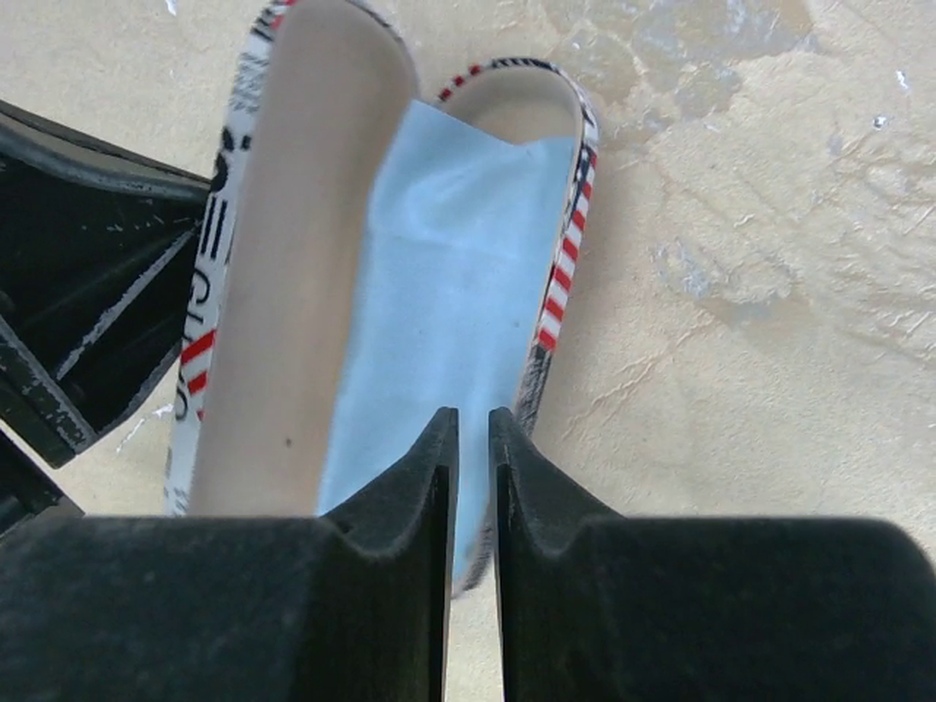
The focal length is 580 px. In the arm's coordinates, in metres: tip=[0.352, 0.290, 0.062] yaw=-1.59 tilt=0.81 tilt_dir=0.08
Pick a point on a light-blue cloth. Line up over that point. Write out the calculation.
Light-blue cloth: pixel (465, 204)
Going straight down, the gripper lands at: (484, 401)
Gap right in the picture ≈ -0.005 m
Gap up in the picture ≈ 0.060 m
Picture right, in the arm's axes = (cos(yaw), sin(yaw)) = (cos(-1.59), sin(-1.59)) = (-0.019, -1.000)
Picture up, in the arm's axes = (-sin(yaw), cos(yaw)) = (1.000, -0.019)
Move = gap right * picture right + gap up * picture up = -0.005 * (-0.019, -1.000) + 0.060 * (1.000, -0.019) = (0.060, 0.004) m
Target = tip + move = (0.352, 0.290) + (0.060, 0.004) = (0.412, 0.294) m
Length of the move = sqrt(0.060^2 + 0.004^2) = 0.060 m
Lined up before moving (within 0.02 m)? 0.060 >= 0.02, so no
